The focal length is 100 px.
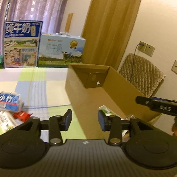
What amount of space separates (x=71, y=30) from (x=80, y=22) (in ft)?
0.613

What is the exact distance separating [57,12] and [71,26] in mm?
528

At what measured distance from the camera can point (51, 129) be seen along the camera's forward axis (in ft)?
0.238

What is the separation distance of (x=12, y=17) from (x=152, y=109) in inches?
64.39

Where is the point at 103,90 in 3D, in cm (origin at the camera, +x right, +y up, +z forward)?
(8.0, -1.0, 53.4)

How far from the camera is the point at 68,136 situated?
0.277 meters

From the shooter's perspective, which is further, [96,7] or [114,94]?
[96,7]

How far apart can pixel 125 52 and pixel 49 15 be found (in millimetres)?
1119

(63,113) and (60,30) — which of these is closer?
(63,113)

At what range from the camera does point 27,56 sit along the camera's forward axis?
1.572 ft

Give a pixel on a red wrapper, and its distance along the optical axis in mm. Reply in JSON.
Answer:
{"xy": [22, 115], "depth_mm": 257}

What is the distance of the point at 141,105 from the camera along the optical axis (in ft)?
1.108

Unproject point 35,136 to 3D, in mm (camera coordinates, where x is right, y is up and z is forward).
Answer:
(-37, -34, 58)

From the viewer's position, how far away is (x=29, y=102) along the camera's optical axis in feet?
1.097

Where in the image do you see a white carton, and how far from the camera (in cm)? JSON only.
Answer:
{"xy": [4, 121], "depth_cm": 21.0}

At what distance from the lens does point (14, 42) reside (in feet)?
1.292

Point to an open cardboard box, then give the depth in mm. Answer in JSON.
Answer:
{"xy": [100, 95], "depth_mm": 494}

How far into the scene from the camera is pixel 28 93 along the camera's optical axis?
36.7 centimetres

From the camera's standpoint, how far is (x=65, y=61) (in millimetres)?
607

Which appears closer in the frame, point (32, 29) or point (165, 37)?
point (32, 29)
